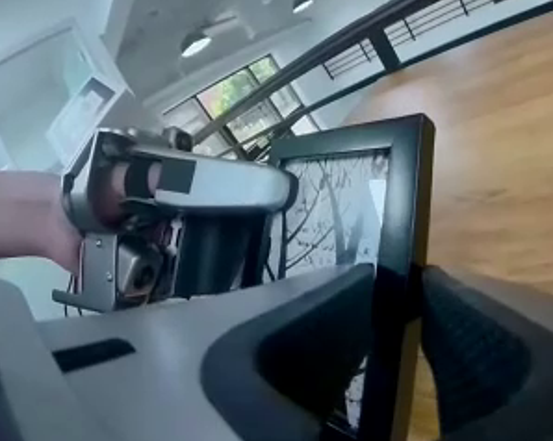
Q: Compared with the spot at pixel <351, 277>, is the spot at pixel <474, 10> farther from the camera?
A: Yes.
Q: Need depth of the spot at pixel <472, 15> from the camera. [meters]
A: Approx. 3.385m.
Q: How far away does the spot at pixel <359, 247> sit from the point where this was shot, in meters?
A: Approx. 0.124m.
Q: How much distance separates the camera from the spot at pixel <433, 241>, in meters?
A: Approx. 0.230m.
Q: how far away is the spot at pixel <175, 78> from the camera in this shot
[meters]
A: Approx. 4.915m.
